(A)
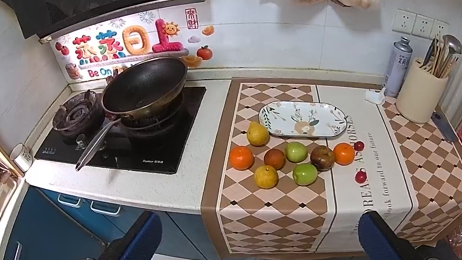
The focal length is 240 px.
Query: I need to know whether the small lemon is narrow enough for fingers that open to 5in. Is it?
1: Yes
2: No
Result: 1
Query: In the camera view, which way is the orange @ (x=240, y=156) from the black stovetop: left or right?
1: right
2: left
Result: 1
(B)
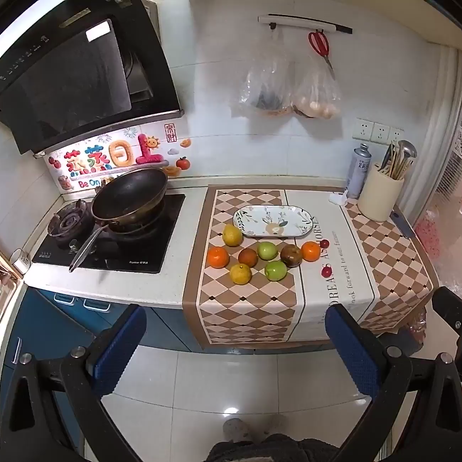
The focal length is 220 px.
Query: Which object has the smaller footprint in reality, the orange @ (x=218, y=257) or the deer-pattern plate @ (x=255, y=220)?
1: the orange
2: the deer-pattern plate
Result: 1
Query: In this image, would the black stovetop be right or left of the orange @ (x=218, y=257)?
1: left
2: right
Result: 1
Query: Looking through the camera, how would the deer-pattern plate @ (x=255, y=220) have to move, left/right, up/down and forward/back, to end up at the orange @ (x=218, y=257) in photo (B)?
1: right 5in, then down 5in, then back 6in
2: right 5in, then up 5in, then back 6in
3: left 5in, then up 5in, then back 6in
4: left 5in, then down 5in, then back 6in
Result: 4
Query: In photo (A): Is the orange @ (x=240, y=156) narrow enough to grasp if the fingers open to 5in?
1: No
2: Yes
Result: 2
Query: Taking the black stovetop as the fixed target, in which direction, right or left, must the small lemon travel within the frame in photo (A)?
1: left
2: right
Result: 1
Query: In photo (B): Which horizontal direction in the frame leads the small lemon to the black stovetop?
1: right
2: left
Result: 2
